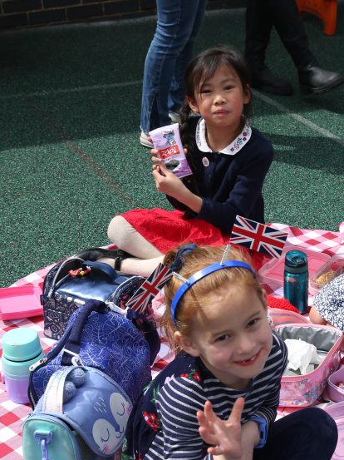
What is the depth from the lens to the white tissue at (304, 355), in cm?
265.6
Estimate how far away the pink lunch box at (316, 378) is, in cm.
267.2
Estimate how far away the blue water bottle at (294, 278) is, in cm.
308.2
